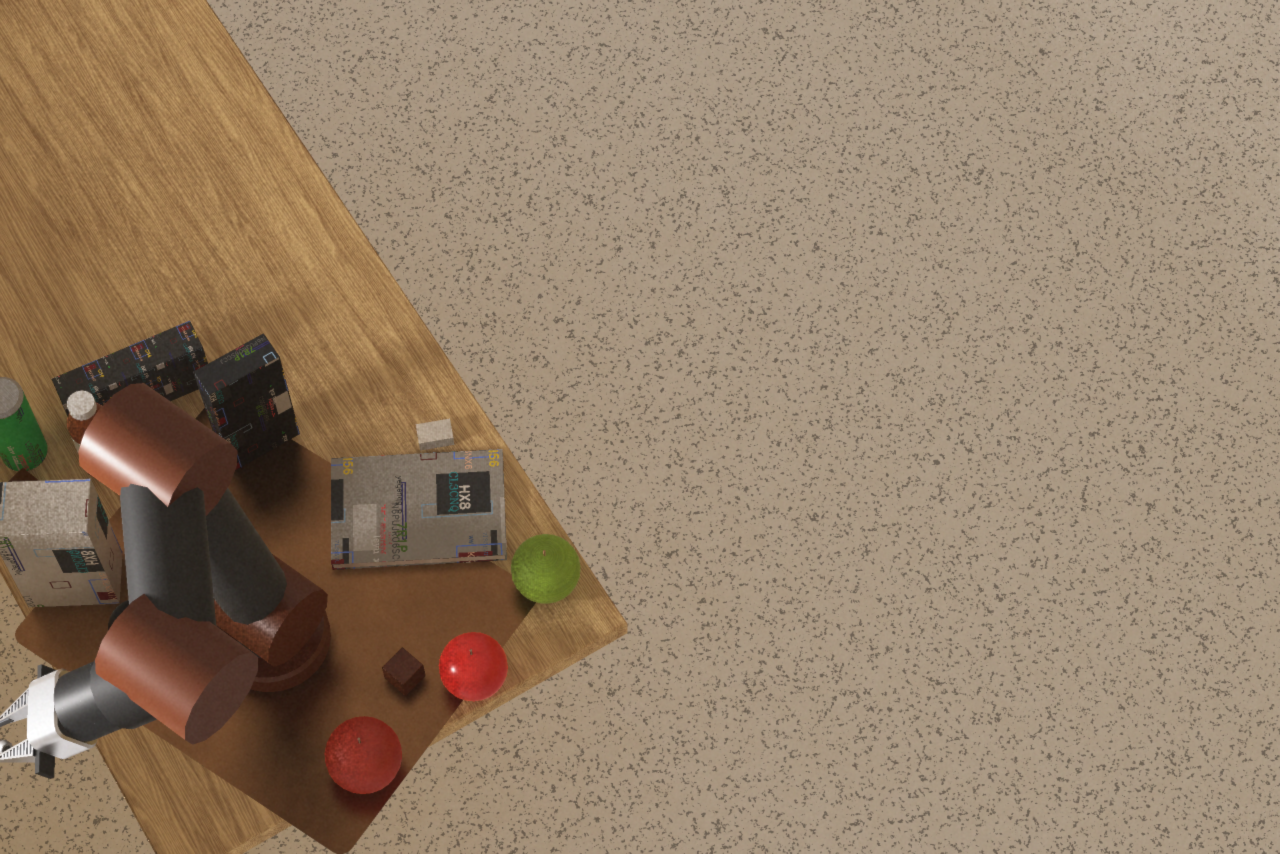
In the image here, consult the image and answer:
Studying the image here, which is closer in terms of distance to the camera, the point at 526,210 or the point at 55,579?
the point at 55,579

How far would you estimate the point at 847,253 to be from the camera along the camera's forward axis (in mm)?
3723

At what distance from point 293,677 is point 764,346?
45.70 inches

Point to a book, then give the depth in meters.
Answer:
(417, 509), 2.815 meters

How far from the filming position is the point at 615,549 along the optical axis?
3.49 meters

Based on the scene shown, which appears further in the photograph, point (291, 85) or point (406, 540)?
point (291, 85)

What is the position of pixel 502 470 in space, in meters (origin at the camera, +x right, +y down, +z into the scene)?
(-0.156, 0.049, 2.837)

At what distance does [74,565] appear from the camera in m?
2.69

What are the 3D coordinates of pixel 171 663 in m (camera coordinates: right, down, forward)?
(-0.405, 0.204, 2.165)

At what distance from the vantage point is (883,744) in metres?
3.36

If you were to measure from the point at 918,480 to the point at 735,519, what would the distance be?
0.876ft

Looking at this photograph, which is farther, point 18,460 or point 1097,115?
point 1097,115

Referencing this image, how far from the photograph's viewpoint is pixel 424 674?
2728 mm

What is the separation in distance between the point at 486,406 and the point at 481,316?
151 mm

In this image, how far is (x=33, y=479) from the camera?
283.1 cm

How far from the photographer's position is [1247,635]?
3430 millimetres

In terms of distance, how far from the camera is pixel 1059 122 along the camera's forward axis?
383.3 cm

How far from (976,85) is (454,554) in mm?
1461
